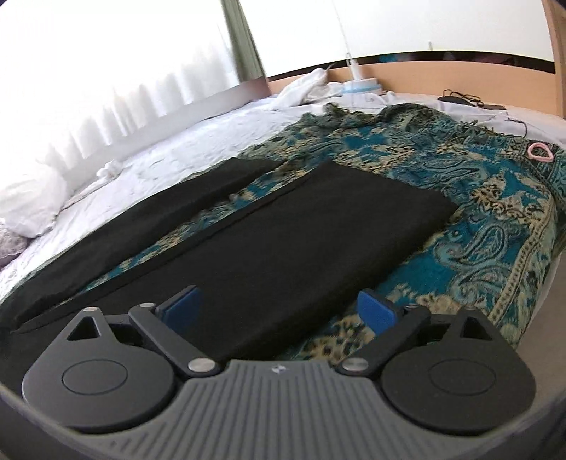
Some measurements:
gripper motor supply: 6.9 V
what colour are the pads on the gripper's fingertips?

The fingertip pads are blue.

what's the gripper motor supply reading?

6.9 V

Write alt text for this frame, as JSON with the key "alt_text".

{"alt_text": "Wrist camera view of a dark garment laid out on a patterned cover, with the gripper in the foreground"}

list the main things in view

dark garment, paisley cover, curtain, white plastic bag, cable, gripper

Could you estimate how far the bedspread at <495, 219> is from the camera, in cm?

~18.3cm

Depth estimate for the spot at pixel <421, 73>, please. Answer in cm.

~64.5cm

